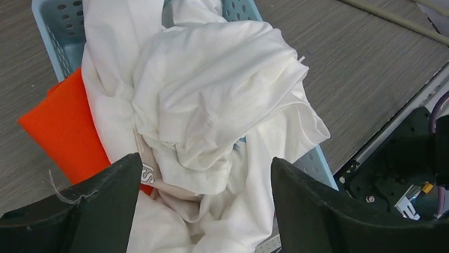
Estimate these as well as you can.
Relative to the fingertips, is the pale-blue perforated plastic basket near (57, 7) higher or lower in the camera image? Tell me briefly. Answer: The pale-blue perforated plastic basket near (57, 7) is higher in the camera image.
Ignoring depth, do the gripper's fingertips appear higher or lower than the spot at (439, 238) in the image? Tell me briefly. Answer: The gripper's fingertips are higher in the image.
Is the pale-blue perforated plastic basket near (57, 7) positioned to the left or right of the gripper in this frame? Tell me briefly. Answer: My answer: left.
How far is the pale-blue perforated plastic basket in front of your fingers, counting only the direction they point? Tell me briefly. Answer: Around 176 mm to go.
